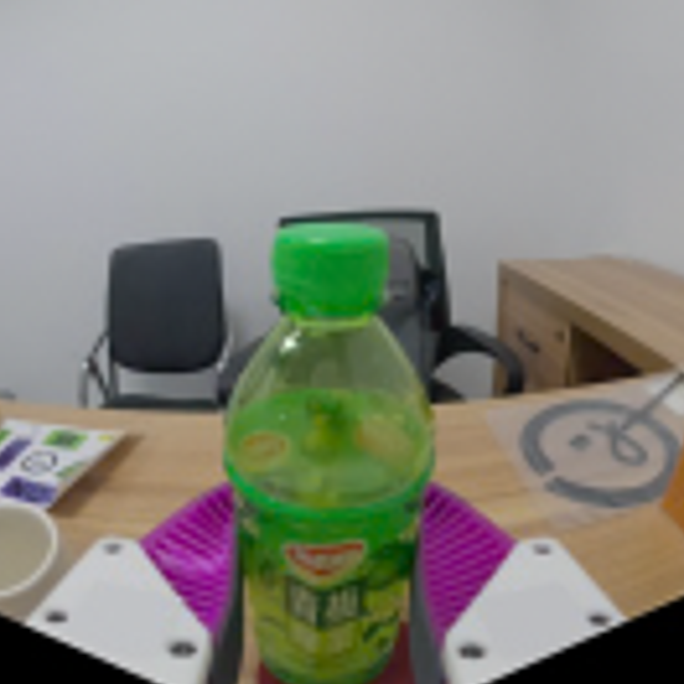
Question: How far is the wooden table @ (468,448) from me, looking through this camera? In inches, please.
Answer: The camera is 14.5 inches from the wooden table @ (468,448).

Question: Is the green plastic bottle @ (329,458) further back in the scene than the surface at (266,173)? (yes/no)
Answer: no

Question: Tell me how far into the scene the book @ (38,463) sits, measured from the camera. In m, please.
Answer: The camera is 0.337 metres from the book @ (38,463).

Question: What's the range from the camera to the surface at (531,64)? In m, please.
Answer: 1.287 metres, roughly.

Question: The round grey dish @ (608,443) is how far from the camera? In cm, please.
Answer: That's 33.8 centimetres.

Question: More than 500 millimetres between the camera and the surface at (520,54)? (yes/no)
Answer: yes

